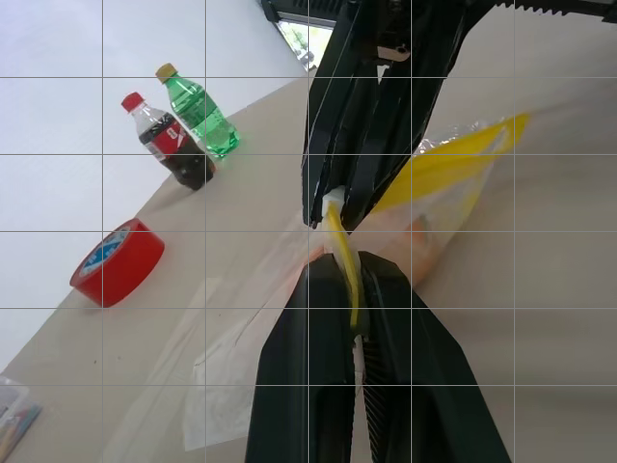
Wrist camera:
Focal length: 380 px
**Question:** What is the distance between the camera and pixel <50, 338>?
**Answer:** 20.2 inches.

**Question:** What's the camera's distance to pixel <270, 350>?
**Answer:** 2.7 inches.

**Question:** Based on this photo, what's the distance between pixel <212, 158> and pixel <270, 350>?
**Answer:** 24.7 inches.

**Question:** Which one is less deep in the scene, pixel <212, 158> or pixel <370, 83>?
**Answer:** Pixel <370, 83>.

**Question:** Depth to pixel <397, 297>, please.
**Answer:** 2.8 inches.

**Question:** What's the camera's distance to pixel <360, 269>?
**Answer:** 3.4 inches.

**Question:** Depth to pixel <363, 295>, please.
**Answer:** 3.2 inches.

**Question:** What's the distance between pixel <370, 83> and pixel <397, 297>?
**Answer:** 2.6 inches.

